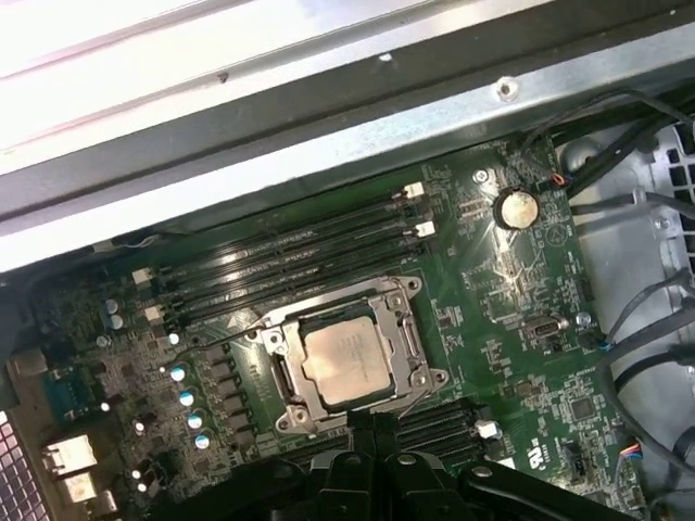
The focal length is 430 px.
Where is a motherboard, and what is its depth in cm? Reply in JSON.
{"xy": [418, 292], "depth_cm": 24.5}
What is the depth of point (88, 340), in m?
0.245
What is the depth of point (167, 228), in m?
0.225
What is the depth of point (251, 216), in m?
0.238
